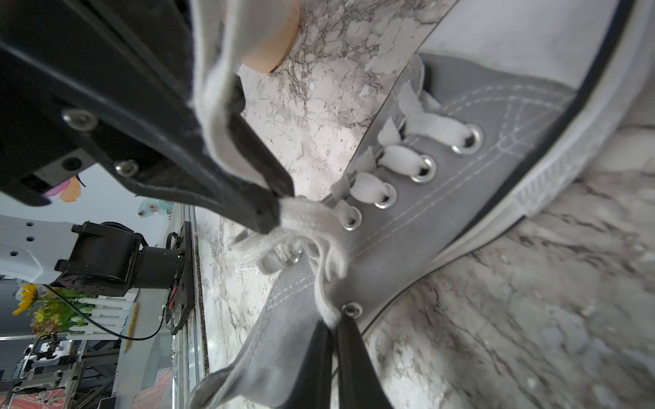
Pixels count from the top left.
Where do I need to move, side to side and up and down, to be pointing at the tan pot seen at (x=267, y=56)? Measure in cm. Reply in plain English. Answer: The end effector points straight at the tan pot after shifting 8.9 centimeters to the left and 11.7 centimeters up.
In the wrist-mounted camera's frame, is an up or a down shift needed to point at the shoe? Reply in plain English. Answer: In the camera picture, the jaws need to travel toward the shoe by going up.
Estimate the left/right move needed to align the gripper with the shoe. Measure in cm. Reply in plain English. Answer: The side offset from the fingertips to the shoe works out to 5.8 centimeters to the right.
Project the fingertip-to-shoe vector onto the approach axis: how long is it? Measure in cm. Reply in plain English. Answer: Only counting the approach direction, the shoe is forward of the fingertip plane by 1.6 centimeters.
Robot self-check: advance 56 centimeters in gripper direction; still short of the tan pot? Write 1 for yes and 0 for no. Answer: 0
